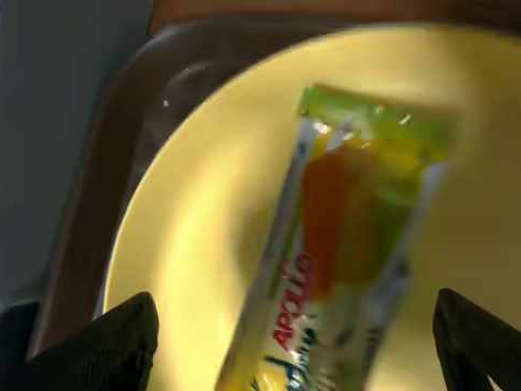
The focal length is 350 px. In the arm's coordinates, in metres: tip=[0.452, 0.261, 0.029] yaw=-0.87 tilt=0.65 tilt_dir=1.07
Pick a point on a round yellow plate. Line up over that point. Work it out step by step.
Round yellow plate: at (509, 163)
Spot straight below the gripper: (305, 311)
Error right in the picture ≈ 0.065 m
Error up in the picture ≈ 0.046 m
Picture right, in the arm's axes = (cos(yaw), sin(yaw)) = (cos(-0.87), sin(-0.87)) = (0.645, -0.764)
Picture up, in the arm's axes = (-sin(yaw), cos(yaw)) = (0.764, 0.645)
Move = error right · picture right + error up · picture up = 0.065 · (0.645, -0.764) + 0.046 · (0.764, 0.645) = (0.077, -0.020) m
Target = tip + move = (0.452, 0.261) + (0.077, -0.020) = (0.529, 0.241) m
Length of the move = √(0.077² + (-0.020)²) = 0.080 m
Lined up before moving (within 0.02 m)? 0.080 ≥ 0.02, so no
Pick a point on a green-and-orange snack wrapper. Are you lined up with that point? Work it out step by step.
Green-and-orange snack wrapper: at (346, 229)
Spot straight below the gripper: (305, 311)
Error right in the picture ≈ 0.015 m
Error up in the picture ≈ 0.025 m
Picture right, in the arm's axes = (cos(yaw), sin(yaw)) = (cos(-0.87), sin(-0.87)) = (0.645, -0.764)
Picture up, in the arm's axes = (-sin(yaw), cos(yaw)) = (0.764, 0.645)
Move = error right · picture right + error up · picture up = 0.015 · (0.645, -0.764) + 0.025 · (0.764, 0.645) = (0.029, 0.005) m
Target = tip + move = (0.452, 0.261) + (0.029, 0.005) = (0.481, 0.266) m
Length of the move = √(0.029² + 0.005²) = 0.029 m
Lined up (within 0.02 m)? 0.029 ≥ 0.02, so no
